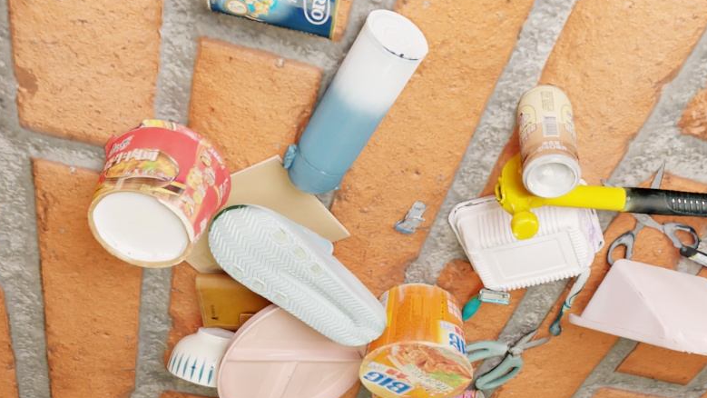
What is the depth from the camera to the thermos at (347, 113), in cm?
85.0
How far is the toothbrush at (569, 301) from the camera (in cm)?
112.2
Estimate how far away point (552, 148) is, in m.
0.823
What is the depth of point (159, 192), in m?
0.850
